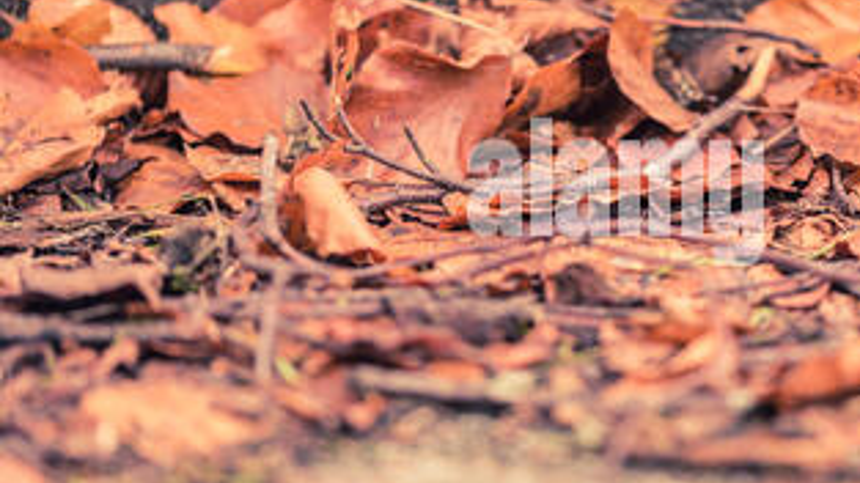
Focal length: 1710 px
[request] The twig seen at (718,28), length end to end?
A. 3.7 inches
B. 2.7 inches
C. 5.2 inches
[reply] A
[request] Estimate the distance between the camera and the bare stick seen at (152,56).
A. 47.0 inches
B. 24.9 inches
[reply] B
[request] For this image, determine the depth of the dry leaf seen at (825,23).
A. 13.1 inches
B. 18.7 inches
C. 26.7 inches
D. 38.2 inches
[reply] C
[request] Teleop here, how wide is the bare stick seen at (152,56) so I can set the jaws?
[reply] 0.4 inches
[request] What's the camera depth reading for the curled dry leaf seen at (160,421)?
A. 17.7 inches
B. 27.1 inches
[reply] A
